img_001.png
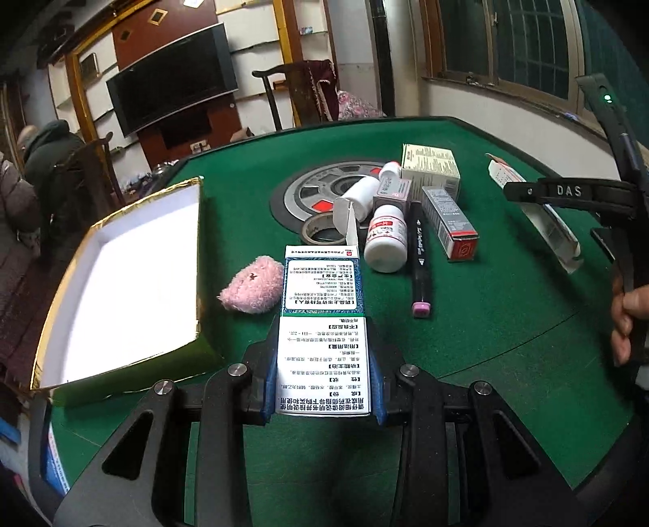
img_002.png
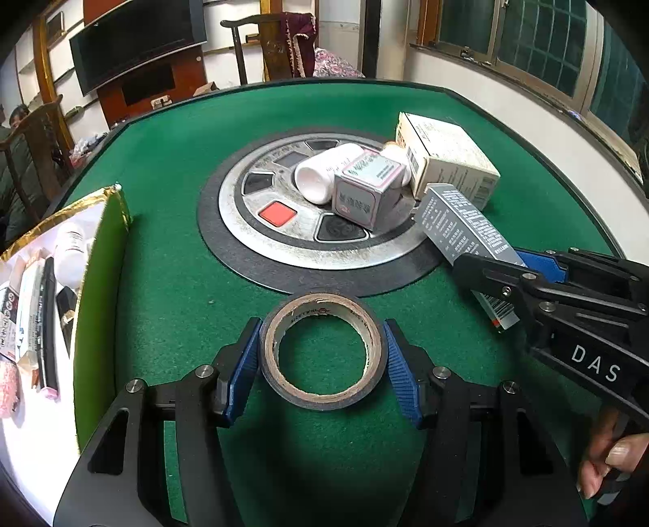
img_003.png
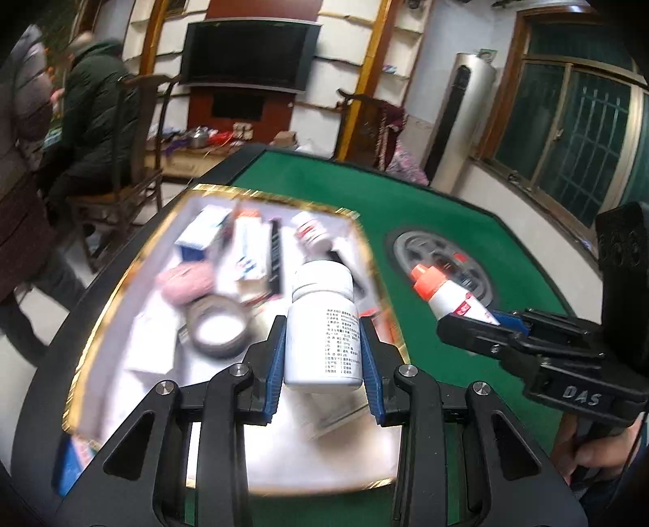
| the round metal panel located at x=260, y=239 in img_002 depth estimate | 166 millimetres |
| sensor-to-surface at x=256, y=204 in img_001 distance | 325 millimetres |
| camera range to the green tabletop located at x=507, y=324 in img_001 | 148 millimetres |
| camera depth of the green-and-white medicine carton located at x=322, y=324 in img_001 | 99 millimetres |
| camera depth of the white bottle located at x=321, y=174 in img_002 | 159 millimetres |
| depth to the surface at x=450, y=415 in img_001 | 62 millimetres |
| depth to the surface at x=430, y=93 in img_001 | 1529 millimetres |
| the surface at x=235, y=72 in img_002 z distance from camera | 1502 millimetres |
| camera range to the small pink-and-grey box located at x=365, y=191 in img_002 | 146 millimetres |
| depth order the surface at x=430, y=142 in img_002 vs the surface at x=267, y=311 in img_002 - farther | the surface at x=430, y=142 in img_002 |
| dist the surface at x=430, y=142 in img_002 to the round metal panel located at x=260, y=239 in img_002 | 155 millimetres |
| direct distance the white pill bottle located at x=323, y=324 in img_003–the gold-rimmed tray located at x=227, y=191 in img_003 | 274 millimetres |
